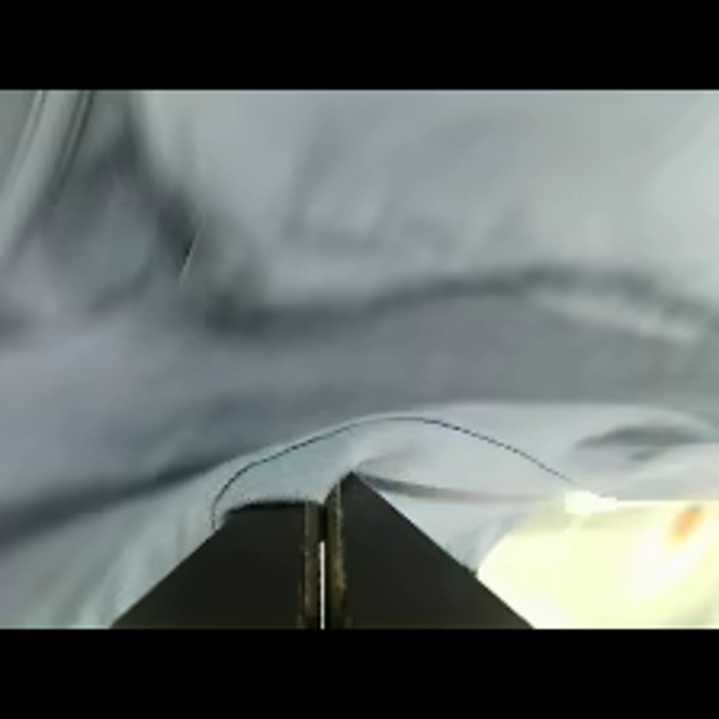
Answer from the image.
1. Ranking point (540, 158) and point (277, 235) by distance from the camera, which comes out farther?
Point (540, 158)
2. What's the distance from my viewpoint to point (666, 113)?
29.4 centimeters
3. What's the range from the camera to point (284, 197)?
22.2 centimeters
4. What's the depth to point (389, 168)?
24.1 centimeters
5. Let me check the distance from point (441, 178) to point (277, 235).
6.3 centimeters
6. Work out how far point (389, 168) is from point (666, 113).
12.6 centimeters
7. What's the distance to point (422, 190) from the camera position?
25.2 centimeters
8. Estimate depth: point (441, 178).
25.3 centimeters
